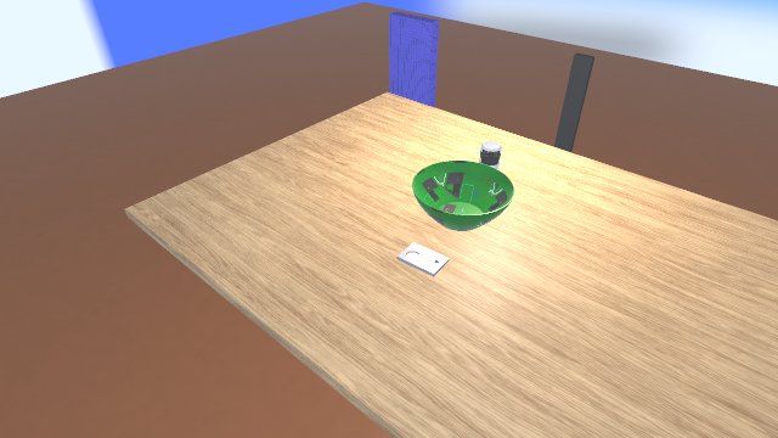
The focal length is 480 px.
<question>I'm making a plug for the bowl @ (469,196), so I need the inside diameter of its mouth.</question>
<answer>9.5 inches</answer>
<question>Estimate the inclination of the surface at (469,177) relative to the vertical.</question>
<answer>32 deg</answer>
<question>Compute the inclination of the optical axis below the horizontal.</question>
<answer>36 deg</answer>
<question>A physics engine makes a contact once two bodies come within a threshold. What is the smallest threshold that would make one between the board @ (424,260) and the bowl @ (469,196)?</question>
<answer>2.8 inches</answer>
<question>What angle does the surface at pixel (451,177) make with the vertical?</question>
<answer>33 deg</answer>
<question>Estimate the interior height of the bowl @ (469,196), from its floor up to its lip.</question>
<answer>3.5 inches</answer>
